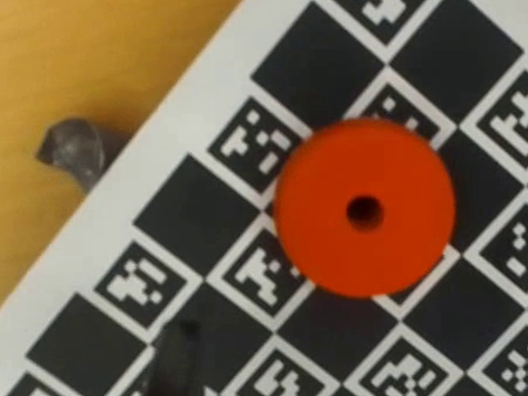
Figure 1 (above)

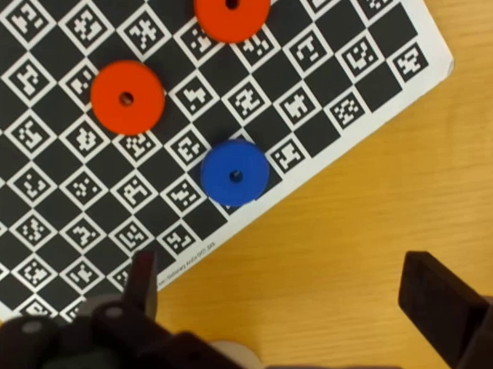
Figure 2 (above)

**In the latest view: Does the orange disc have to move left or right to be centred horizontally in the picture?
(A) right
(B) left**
A

